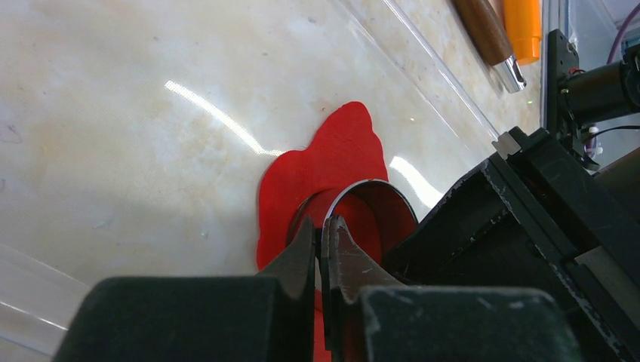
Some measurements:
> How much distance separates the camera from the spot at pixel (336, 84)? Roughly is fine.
The camera is 20 centimeters from the spot at pixel (336, 84).
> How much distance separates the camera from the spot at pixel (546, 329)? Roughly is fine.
The camera is 3 centimeters from the spot at pixel (546, 329).
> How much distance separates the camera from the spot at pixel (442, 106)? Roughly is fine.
The camera is 27 centimeters from the spot at pixel (442, 106).
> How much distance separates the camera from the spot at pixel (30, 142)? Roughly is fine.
The camera is 12 centimeters from the spot at pixel (30, 142).
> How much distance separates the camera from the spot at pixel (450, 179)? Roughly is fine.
The camera is 26 centimeters from the spot at pixel (450, 179).
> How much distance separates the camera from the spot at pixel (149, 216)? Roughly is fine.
The camera is 14 centimeters from the spot at pixel (149, 216).
